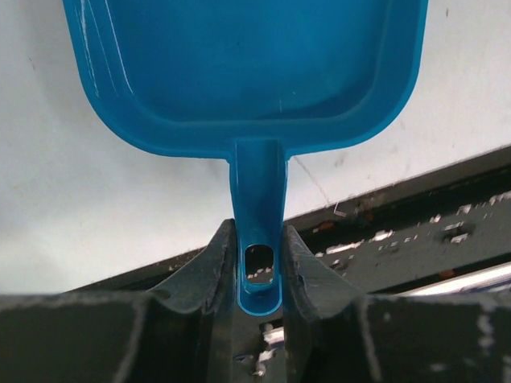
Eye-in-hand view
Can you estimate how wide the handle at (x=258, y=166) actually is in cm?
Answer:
1.7
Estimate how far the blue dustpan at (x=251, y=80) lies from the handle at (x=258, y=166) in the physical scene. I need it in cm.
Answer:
3.7
